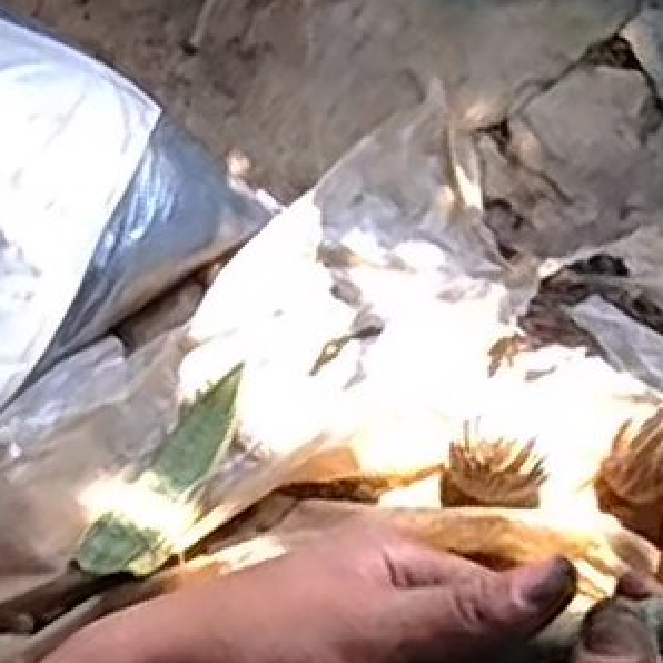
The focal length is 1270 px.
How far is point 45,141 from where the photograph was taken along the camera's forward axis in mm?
808

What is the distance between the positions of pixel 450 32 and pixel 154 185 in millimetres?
323

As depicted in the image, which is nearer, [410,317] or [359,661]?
[359,661]

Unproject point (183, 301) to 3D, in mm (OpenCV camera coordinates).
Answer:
(-98, -20, 837)

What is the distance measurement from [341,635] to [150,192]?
50.9 cm

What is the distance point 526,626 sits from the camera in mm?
366

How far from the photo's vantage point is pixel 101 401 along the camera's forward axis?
2.470 ft

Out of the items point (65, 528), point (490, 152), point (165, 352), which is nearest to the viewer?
point (65, 528)

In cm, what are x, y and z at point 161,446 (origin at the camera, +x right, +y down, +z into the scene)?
(-10.4, 7.0, 76.9)

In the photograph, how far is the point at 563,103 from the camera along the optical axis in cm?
101.5

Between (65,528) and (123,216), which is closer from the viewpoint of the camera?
(65,528)

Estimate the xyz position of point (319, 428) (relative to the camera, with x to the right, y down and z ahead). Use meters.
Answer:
(-0.008, 0.061, 0.804)

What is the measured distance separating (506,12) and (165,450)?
50.0cm

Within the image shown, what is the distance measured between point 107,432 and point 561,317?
0.33m

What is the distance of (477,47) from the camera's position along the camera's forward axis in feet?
3.39

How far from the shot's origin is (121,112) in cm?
84.6

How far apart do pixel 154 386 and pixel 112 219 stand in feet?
0.36

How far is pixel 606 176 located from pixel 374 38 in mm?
206

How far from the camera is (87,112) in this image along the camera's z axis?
835 millimetres

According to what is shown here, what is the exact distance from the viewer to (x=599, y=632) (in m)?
0.36

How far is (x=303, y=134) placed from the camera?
95.1 centimetres

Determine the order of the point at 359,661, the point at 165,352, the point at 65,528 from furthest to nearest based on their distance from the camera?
the point at 165,352 → the point at 65,528 → the point at 359,661
